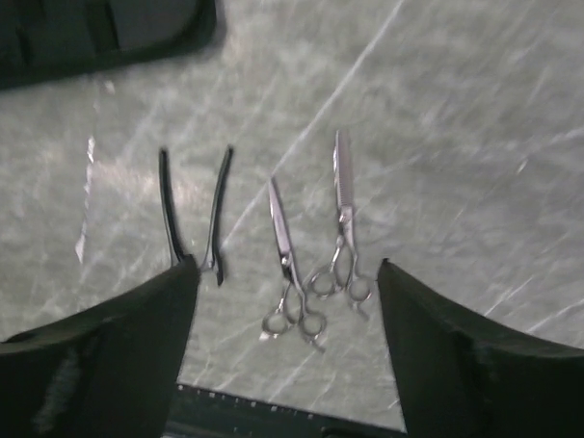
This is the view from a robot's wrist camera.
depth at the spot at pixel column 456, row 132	29.3 centimeters
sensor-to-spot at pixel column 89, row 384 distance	7.4 centimeters
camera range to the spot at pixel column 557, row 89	28.1 centimeters
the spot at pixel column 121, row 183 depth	31.1 centimeters
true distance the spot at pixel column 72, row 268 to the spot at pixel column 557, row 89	42.3 centimeters
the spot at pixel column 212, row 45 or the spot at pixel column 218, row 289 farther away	the spot at pixel column 218, row 289
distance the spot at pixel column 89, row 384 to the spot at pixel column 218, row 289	26.5 centimeters
